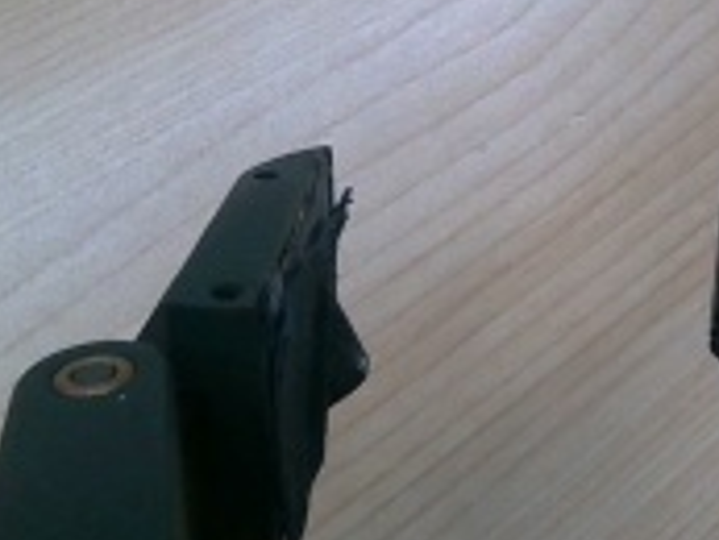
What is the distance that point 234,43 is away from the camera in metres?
0.164

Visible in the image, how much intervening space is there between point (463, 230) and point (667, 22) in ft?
0.204

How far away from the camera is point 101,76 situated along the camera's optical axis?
160 mm

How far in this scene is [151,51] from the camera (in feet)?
0.530

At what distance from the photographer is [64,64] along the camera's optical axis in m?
0.159

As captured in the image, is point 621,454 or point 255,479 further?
point 621,454

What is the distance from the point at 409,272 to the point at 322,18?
5.0 centimetres

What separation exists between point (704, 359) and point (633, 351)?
0.015m

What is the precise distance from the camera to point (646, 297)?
170 mm

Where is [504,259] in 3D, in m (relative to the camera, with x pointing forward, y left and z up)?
(0.167, -0.027, 0.002)

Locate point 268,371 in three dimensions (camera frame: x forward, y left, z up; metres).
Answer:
(0.078, 0.007, -0.008)

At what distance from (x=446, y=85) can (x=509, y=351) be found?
0.168ft

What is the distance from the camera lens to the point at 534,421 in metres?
0.164

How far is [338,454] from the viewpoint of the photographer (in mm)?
159

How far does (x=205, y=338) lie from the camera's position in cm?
7.7

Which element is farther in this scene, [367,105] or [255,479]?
[367,105]

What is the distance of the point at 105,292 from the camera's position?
6.16 inches

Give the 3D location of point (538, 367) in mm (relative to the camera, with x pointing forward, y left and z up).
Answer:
(165, -33, -18)

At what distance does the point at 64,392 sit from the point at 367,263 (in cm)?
9.4

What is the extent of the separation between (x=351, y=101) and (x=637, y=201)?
0.193 ft
